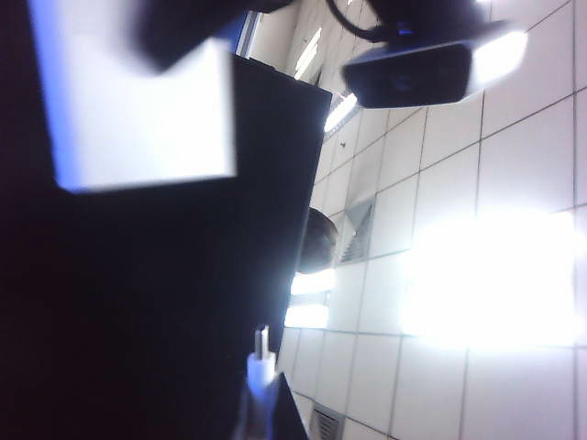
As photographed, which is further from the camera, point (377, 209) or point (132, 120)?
point (377, 209)

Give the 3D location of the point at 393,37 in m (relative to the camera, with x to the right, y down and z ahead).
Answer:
(0.040, -0.077, 0.177)

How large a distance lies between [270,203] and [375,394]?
7.820 ft

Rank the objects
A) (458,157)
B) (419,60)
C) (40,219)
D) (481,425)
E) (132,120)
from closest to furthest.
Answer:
(132,120) → (419,60) → (40,219) → (481,425) → (458,157)

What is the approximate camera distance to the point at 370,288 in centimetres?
290.1

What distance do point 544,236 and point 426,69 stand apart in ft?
6.116

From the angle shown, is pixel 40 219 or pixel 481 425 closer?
pixel 40 219

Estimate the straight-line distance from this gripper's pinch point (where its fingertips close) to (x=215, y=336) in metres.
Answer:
0.323

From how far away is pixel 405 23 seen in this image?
17.6 centimetres

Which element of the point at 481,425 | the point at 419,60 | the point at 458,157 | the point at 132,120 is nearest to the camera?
the point at 132,120

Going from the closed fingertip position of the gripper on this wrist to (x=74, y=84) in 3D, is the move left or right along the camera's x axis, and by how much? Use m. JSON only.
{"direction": "left", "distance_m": 0.045}

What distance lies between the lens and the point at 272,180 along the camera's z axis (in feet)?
1.451

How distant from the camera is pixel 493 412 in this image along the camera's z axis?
5.698 ft

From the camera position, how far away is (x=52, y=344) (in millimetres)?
365

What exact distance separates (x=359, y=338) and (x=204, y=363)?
2.581m

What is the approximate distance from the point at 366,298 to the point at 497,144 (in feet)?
4.315

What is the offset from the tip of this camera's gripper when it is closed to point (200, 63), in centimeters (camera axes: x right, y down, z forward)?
(-1.8, -8.0, 2.1)

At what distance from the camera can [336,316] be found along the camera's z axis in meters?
3.227

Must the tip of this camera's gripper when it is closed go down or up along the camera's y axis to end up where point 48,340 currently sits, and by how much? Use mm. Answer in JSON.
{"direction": "down", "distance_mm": 69}

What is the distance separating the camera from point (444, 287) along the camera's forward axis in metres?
2.228

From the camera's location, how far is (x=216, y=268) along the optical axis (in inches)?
16.23

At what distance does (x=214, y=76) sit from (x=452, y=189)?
2474mm

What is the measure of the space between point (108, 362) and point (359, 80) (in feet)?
1.081

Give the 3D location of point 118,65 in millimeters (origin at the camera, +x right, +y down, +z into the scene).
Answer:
(-45, -38, 104)

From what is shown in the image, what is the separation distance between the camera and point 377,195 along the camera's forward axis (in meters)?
3.176

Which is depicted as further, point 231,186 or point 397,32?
point 231,186

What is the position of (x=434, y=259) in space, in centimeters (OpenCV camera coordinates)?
(76.9, 23.4, 237.2)
